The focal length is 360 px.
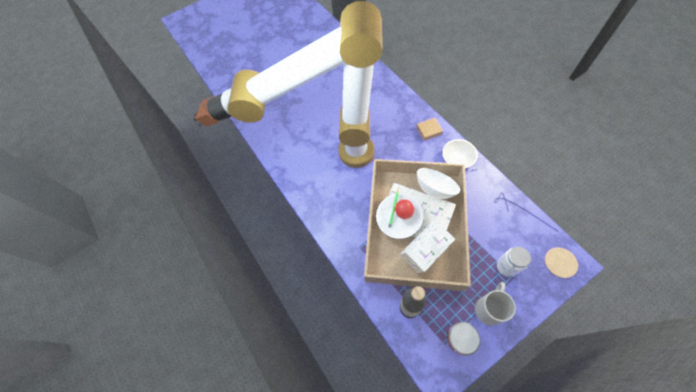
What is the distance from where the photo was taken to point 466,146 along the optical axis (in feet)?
4.15

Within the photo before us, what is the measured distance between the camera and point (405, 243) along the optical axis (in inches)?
44.99

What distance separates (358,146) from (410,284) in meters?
0.47

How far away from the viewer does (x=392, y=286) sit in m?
1.09

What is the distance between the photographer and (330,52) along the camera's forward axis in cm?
84.9

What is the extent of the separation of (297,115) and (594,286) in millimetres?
1586

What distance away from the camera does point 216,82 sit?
151.1 centimetres

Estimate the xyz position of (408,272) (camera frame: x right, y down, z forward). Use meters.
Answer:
(0.187, 0.237, 1.102)

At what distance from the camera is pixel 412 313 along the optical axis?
0.95 metres

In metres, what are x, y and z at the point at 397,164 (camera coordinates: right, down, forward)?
(0.170, -0.106, 1.209)

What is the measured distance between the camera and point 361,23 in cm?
79.2

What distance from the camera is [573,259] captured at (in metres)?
1.09

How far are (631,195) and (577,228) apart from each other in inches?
14.59

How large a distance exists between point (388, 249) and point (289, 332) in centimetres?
57.1

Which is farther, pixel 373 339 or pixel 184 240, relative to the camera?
pixel 184 240

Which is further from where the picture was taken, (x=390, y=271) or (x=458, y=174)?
(x=458, y=174)

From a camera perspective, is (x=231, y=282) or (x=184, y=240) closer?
(x=231, y=282)
